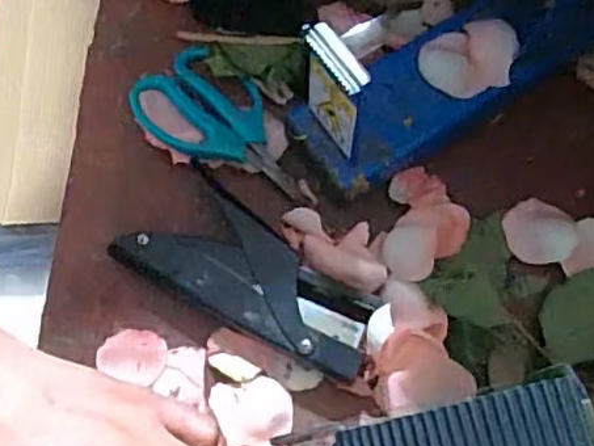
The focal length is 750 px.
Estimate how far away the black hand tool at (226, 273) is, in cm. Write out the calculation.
Opposite edges: (117, 236), (358, 378)
Physical span across the line of sight ≈ 15.7 cm
Span in pixels = √((358 - 117)² + (378 - 236)²) = 280 px
Distance = focal length × physical span / span in pixels = 750 × 15.7 / 280 = 42.1 cm
